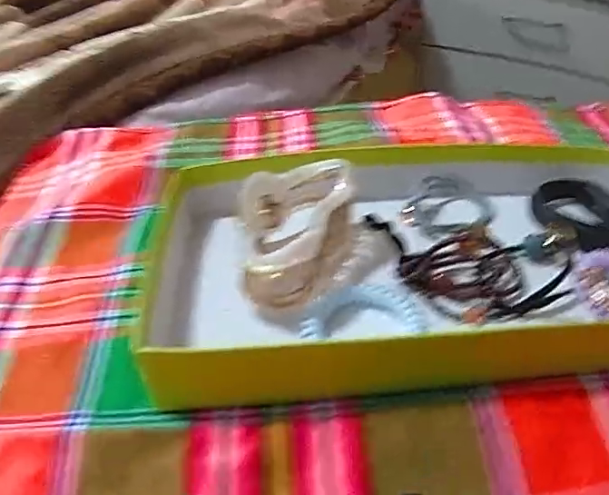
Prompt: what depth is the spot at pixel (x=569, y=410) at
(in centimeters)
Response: I'd estimate 19.6 centimeters.

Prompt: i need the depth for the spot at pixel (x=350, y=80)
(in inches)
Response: About 33.7 inches from the camera.

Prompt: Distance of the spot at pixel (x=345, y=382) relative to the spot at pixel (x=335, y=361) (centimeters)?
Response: Best guess: 1.2 centimeters.

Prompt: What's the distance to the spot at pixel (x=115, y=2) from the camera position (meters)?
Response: Estimated at 1.069 meters.

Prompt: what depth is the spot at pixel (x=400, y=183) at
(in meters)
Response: 0.326 meters from the camera.

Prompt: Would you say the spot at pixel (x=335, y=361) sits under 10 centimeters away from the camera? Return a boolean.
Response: false

